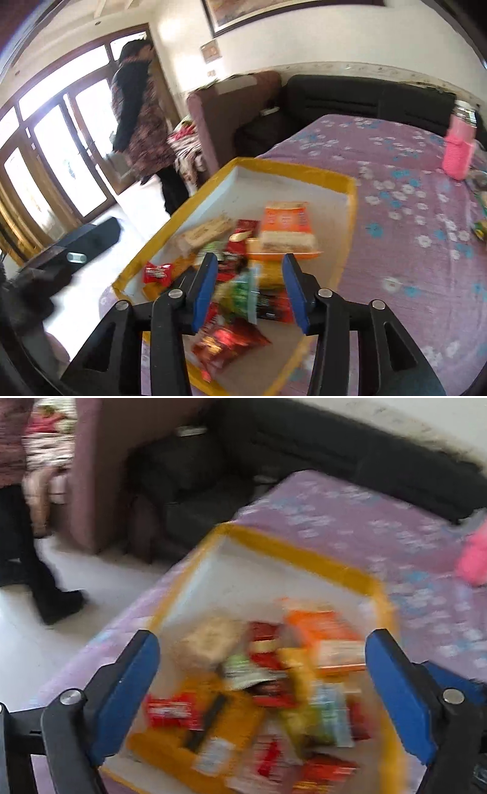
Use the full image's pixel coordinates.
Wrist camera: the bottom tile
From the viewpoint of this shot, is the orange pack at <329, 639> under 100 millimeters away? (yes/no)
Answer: No
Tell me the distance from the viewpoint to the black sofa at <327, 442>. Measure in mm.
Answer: 1411 millimeters
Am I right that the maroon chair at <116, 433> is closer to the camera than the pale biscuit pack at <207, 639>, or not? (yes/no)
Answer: No
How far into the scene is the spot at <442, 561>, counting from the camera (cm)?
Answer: 55.3 centimeters
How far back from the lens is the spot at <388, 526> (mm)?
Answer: 617 millimeters
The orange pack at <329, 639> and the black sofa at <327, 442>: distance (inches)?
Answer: 57.3 inches
